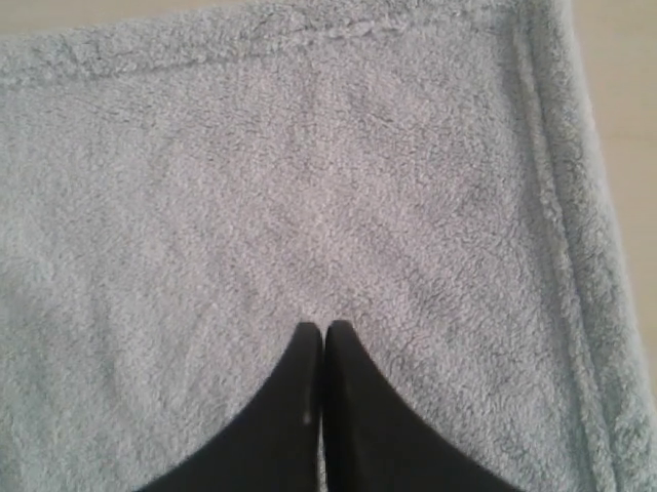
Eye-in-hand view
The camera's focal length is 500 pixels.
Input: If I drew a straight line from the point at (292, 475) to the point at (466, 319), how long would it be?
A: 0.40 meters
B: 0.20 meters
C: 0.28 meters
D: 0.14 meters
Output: D
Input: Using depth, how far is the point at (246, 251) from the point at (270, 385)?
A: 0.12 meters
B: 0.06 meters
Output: A
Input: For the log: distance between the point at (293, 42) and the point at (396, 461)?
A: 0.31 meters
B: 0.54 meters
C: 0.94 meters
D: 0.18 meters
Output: D
